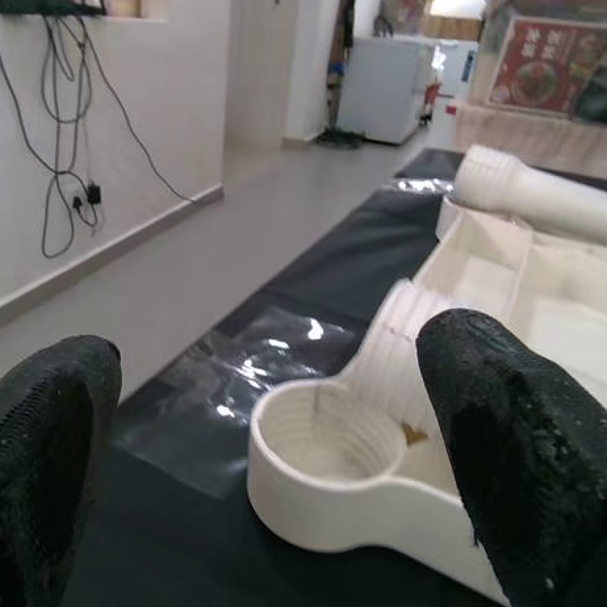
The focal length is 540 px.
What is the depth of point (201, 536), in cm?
19.0
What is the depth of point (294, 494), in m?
0.18
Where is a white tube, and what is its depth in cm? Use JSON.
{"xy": [494, 183], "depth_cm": 35.6}
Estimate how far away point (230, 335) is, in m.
0.31
